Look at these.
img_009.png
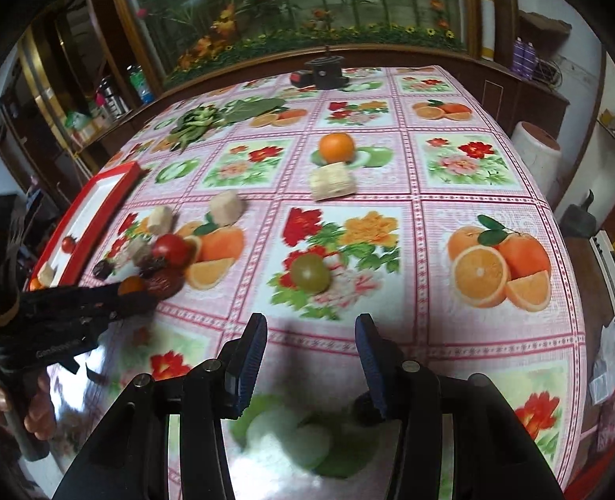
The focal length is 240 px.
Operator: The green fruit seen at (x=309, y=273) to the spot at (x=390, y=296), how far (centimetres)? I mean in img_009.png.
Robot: 5.2
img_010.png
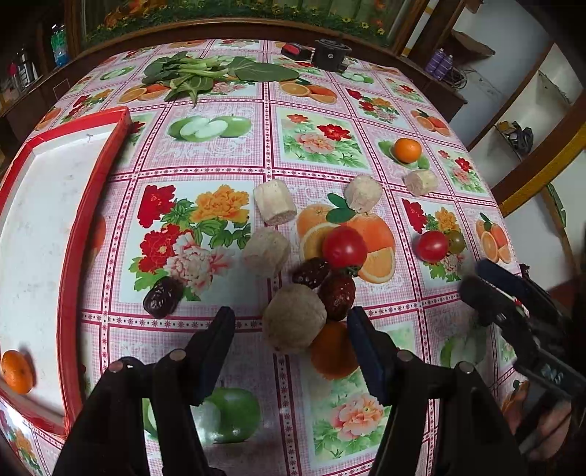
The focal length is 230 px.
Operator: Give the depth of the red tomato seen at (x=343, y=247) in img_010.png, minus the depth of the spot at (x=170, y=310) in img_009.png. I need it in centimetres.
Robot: -3.0
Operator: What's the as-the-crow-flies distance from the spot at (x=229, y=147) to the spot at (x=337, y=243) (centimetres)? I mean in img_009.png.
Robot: 22.0
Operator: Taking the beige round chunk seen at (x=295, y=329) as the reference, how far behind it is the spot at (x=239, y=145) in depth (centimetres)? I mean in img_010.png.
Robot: 7.8
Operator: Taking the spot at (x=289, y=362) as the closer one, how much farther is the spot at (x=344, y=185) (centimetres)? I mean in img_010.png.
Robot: 6.8
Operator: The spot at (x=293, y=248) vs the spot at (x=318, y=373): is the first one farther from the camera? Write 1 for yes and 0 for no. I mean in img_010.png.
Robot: 1
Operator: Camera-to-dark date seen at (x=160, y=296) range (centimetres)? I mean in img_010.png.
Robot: 11.3
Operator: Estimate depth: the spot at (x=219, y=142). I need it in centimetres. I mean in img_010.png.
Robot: 18.6
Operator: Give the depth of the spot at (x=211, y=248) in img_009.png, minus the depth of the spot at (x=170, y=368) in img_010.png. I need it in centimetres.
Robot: 13.4
